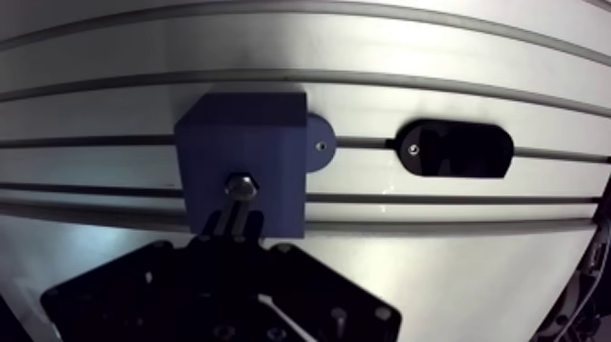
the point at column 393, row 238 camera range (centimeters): 29
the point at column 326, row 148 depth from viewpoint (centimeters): 26
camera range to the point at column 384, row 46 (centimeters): 23
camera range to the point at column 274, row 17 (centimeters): 22
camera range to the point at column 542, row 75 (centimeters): 23
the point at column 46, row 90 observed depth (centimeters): 24
